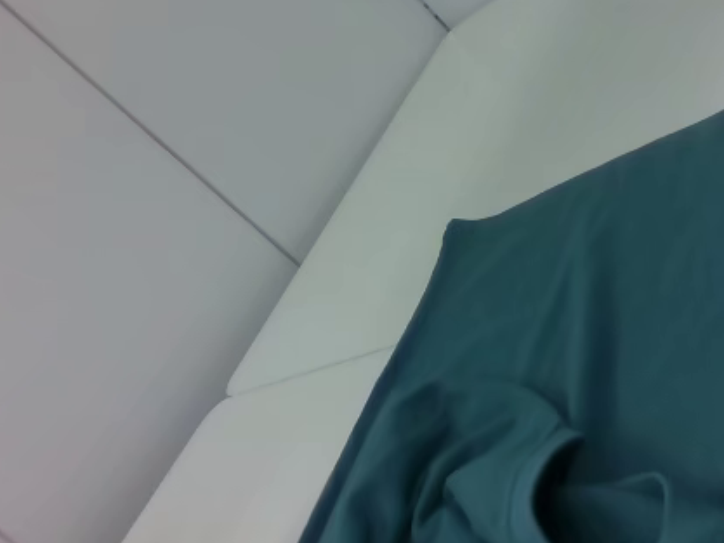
Of the spot at (x=160, y=387) and the spot at (x=407, y=292), which sits deeper in the scene? Reply in plain English.
The spot at (x=160, y=387) is farther.
For the spot at (x=165, y=16) and the spot at (x=572, y=366), how much farther from the camera is the first in centimeters? Reply in plain English.
It's 59 cm deeper.
Is the spot at (x=290, y=242) more than 260 cm from where the picture was taken? Reply YES or NO.
NO
